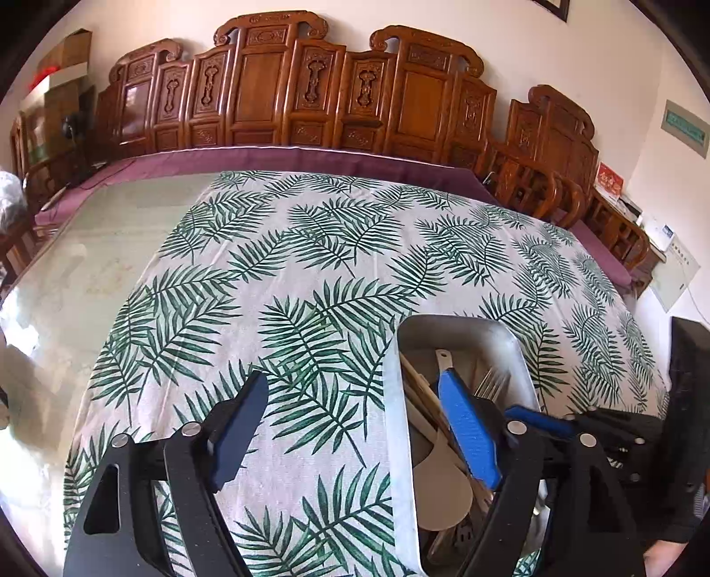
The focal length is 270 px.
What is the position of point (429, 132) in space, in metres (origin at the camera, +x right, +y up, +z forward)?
(0.330, 0.746, 1.001)

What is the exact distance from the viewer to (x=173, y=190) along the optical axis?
1.426ft

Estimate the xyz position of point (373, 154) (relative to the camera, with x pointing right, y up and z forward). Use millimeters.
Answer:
(79, 622, 1027)

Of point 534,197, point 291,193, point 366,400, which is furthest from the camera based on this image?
point 534,197

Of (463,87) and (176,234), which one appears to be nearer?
(176,234)

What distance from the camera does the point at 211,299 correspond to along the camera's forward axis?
0.27 m

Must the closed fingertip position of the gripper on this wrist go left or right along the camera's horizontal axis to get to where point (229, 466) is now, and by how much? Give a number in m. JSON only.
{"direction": "left", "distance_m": 0.041}

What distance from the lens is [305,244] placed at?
1.166ft

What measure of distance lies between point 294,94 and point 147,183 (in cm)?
77.4

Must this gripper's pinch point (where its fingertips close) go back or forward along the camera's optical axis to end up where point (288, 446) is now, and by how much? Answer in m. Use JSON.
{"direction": "forward", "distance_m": 0.057}

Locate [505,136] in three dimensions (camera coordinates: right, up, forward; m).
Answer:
(0.747, 0.817, 1.015)

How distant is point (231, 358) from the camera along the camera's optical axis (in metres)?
0.23

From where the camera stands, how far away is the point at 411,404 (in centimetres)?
21.5

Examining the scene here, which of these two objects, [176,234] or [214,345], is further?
[176,234]

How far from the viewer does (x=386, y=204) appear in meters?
0.47

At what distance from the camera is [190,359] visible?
8.67 inches

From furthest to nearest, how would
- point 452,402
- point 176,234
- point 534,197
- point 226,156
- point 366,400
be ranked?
point 226,156 → point 534,197 → point 176,234 → point 366,400 → point 452,402

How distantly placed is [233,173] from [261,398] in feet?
1.80

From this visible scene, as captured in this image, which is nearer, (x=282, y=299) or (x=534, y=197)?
(x=282, y=299)

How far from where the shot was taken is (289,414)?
0.20 m

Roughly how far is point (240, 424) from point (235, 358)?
161 millimetres

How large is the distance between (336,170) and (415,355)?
77.3 cm

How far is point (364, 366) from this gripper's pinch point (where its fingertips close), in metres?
0.12

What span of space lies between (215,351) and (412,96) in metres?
1.21

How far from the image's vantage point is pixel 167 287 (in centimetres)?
27.1

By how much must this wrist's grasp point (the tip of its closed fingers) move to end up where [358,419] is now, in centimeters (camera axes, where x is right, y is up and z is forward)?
(0.3, -6.3, 8.1)

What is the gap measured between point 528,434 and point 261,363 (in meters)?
0.22
